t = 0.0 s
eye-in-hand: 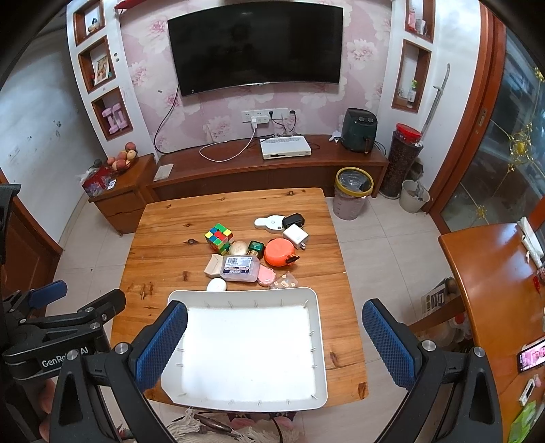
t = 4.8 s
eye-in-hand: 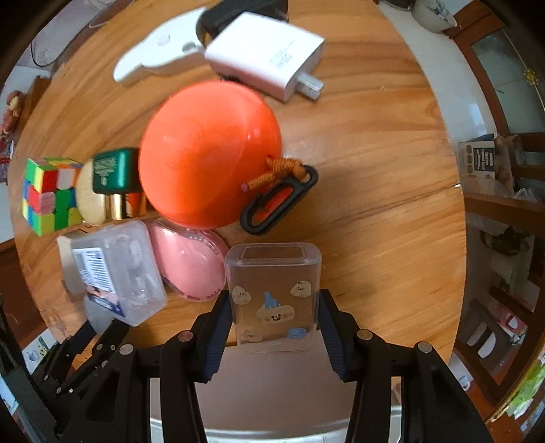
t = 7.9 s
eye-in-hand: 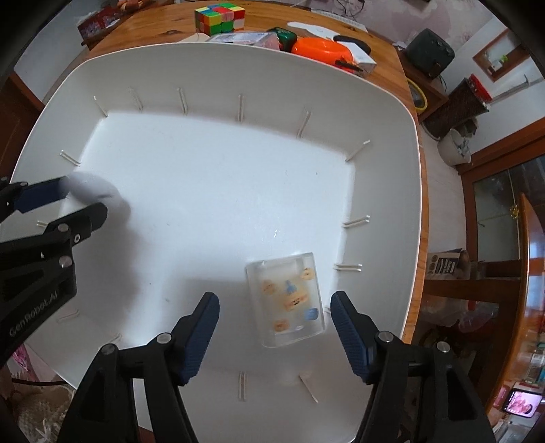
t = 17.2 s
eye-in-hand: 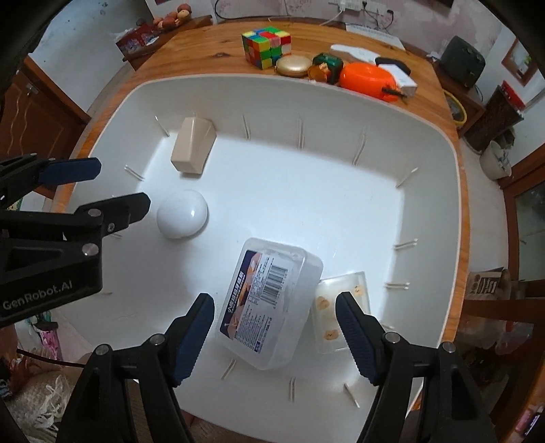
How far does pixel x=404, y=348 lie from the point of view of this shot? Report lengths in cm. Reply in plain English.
From the viewpoint of this photo, pixel x=404, y=348 is 6.2 centimetres away.
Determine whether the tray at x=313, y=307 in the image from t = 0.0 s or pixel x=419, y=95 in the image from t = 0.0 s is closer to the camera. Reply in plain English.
Of the tray at x=313, y=307 in the image from t = 0.0 s and pixel x=419, y=95 in the image from t = 0.0 s, the lower depth value goes to the tray at x=313, y=307 in the image from t = 0.0 s.
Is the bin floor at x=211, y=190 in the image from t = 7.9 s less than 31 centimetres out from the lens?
Yes
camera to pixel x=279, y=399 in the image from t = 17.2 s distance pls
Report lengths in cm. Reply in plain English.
Pixel x=279, y=399 in the image from t = 17.2 s has a depth from the camera of 13.0 centimetres.
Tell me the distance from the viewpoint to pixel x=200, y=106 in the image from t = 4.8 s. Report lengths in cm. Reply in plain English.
Seen from the camera, pixel x=200, y=106 in the image from t = 4.8 s lies at a depth of 6.0 centimetres.
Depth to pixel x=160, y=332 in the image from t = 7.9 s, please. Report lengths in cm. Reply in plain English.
The distance from the camera to pixel x=160, y=332 in the image from t = 7.9 s is 14.4 centimetres.
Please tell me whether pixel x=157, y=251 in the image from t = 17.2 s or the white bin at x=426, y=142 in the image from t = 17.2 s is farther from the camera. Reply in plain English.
When pixel x=157, y=251 in the image from t = 17.2 s and the white bin at x=426, y=142 in the image from t = 17.2 s are compared by camera distance, the farther is pixel x=157, y=251 in the image from t = 17.2 s.
